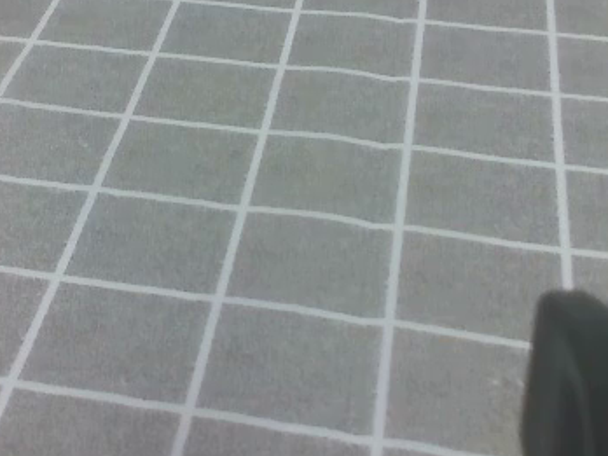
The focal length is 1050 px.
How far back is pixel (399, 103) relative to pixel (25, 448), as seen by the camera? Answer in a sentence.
My estimate is 10.5 centimetres.
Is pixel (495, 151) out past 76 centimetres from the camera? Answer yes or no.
no
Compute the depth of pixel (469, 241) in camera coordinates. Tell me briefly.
Roughly 30.8 centimetres from the viewpoint.
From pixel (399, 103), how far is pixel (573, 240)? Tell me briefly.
7.8 centimetres
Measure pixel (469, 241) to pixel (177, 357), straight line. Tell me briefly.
Estimated: 9.2 centimetres.
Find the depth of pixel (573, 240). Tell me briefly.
Roughly 30.9 centimetres from the viewpoint.
